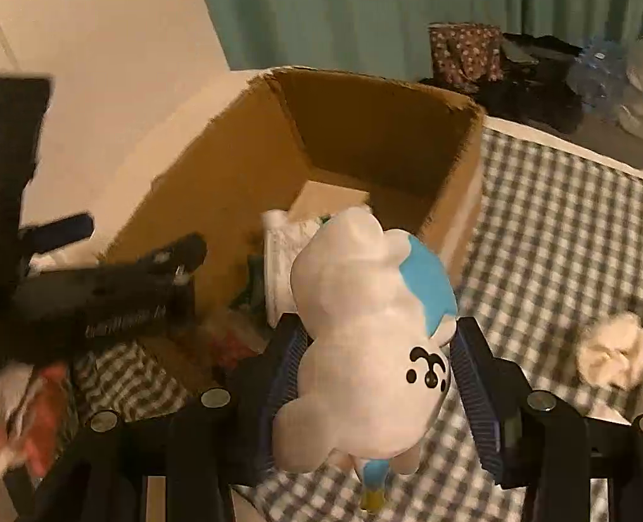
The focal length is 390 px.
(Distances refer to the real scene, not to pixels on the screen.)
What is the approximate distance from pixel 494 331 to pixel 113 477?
0.979 feet

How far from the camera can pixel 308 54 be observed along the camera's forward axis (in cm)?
80.7

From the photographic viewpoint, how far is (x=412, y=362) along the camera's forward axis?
94 mm

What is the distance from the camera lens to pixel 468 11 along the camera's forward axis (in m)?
1.296

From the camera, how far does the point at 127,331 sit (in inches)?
5.44

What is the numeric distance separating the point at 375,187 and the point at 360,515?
1.017 ft

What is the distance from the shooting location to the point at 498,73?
1255 mm

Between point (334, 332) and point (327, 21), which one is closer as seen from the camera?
point (334, 332)

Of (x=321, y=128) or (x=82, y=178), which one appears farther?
(x=82, y=178)

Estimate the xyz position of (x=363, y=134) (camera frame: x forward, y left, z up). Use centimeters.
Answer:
(34.3, -3.7, 11.6)

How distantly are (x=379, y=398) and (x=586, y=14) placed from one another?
1972 millimetres

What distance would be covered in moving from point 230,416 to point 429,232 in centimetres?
15.6

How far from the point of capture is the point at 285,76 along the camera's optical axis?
0.334 m

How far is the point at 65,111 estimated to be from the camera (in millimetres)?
441

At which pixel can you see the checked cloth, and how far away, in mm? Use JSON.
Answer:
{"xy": [600, 242], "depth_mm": 298}

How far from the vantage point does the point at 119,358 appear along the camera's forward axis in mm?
378

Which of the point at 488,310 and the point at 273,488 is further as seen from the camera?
the point at 488,310

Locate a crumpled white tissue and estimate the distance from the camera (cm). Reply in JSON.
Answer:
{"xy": [614, 356], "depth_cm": 22.6}

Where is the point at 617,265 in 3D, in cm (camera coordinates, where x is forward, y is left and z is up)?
(28.2, -26.8, -1.1)
